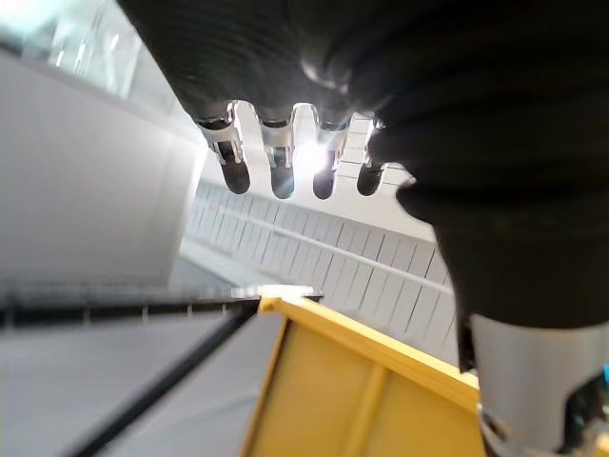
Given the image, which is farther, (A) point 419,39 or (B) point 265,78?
(B) point 265,78

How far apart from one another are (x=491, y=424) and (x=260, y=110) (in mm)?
102

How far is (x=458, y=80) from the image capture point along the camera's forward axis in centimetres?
4.4

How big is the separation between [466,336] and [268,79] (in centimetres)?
8.1

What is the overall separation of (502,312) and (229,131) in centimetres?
11.8

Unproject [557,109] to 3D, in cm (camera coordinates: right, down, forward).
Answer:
(3.2, -1.7, 3.7)

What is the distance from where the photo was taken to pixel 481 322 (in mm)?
54

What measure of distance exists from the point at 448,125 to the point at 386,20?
0.074ft

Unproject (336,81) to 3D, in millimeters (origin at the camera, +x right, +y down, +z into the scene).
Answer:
(5, -37, 67)

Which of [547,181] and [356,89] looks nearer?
[547,181]

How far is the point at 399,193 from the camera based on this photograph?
6.7 cm

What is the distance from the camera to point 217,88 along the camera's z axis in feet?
0.279

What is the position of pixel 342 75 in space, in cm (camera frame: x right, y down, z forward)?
(0.6, -3.6, 6.4)

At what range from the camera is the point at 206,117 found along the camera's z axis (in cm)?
10.4

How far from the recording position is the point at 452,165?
0.156 feet

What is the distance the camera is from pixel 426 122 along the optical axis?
0.049 meters

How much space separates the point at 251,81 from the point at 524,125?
0.223 feet

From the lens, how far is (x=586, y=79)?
40mm

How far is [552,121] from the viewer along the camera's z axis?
0.037 m
